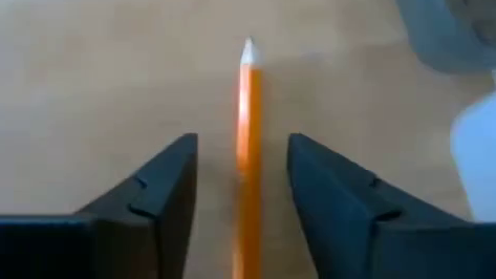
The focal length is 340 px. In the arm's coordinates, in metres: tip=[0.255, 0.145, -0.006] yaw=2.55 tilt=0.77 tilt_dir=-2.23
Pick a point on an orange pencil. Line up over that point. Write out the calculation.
Orange pencil: pixel (248, 128)
Going straight down, the gripper lands at: (247, 154)
Gap right in the image ≈ 0.000 m
Gap up in the image ≈ 0.009 m
Image right, in the arm's axes = (cos(yaw), sin(yaw)) = (cos(2.55), sin(2.55)) = (-0.830, 0.558)
Image up, in the arm's axes = (-sin(yaw), cos(yaw)) = (-0.558, -0.830)
Move = gap right × image right + gap up × image up = 0.000 × (-0.830, 0.558) + 0.009 × (-0.558, -0.830) = (-0.005, -0.007) m
Target = tip + move = (0.255, 0.145) + (-0.005, -0.007) = (0.250, 0.138) m
Length of the move = √((-0.005)² + (-0.007)²) = 0.009 m
Lined up before the move (within 0.02 m)? 0.009 < 0.02, so yes
